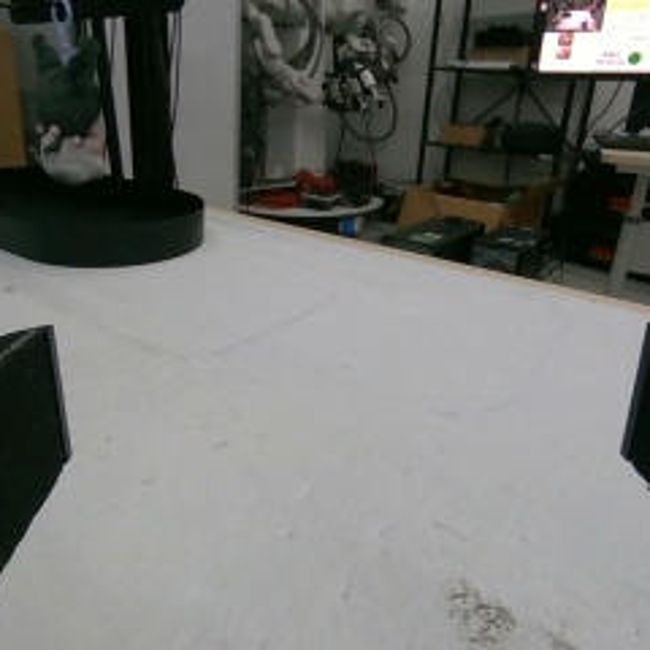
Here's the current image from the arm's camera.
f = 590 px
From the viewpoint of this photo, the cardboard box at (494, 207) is 94.6 inches away.
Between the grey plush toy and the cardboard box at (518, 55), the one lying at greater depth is the cardboard box.
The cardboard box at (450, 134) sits 115.1 inches from the camera.
